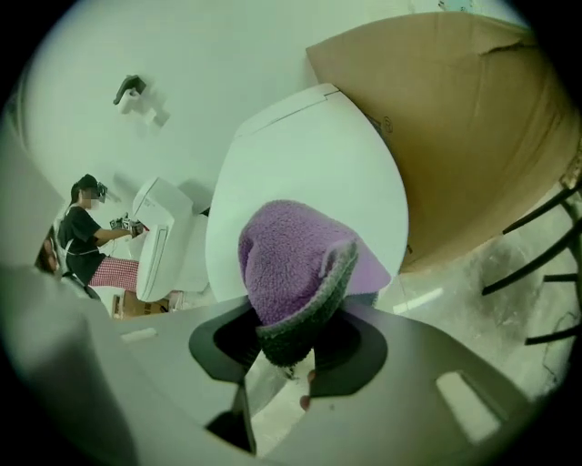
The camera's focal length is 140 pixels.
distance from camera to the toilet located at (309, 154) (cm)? 22.8 centimetres.
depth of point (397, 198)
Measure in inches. 5.3 inches.
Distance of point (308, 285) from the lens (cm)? 7.2 centimetres.
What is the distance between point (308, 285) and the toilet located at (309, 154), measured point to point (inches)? 9.0 inches.
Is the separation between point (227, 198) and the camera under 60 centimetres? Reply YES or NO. YES.
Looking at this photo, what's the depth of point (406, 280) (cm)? 44.3 centimetres.
